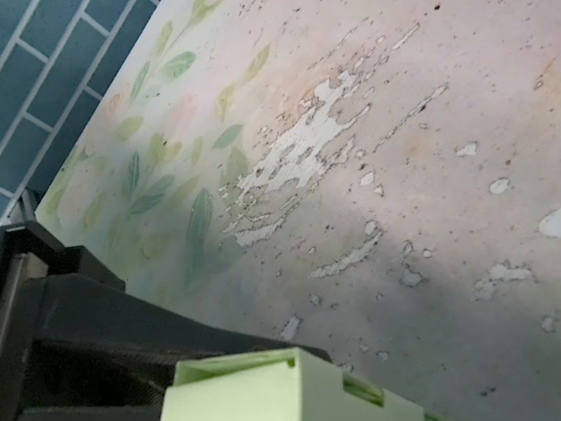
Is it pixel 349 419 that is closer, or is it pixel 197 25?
pixel 349 419

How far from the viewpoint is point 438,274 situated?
200 millimetres

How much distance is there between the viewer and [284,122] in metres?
0.310

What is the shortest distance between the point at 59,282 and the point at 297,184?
0.163 m

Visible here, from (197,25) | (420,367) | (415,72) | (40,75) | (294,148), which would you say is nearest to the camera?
(420,367)

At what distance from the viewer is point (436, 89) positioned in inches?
9.54

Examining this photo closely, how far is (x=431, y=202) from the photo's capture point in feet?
0.710

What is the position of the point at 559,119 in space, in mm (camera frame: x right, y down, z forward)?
(106, -31, 196)

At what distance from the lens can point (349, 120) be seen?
0.272 metres

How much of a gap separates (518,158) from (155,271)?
234mm

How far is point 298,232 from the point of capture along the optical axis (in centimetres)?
26.2

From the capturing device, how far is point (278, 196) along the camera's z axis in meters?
0.283

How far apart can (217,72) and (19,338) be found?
11.79 inches

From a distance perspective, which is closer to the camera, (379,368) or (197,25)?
(379,368)

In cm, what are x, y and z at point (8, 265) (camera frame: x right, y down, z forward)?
(-8.5, 1.7, 14.9)

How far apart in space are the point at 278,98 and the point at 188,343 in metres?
0.221

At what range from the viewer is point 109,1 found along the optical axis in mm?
581

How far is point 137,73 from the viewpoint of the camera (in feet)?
1.661

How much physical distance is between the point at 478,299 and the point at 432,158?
67 mm

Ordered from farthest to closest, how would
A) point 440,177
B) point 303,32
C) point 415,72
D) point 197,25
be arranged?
point 197,25 → point 303,32 → point 415,72 → point 440,177

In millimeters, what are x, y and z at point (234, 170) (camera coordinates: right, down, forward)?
(-30, -22, 325)

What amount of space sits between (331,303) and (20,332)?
0.138 meters

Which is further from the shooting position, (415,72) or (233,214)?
(233,214)
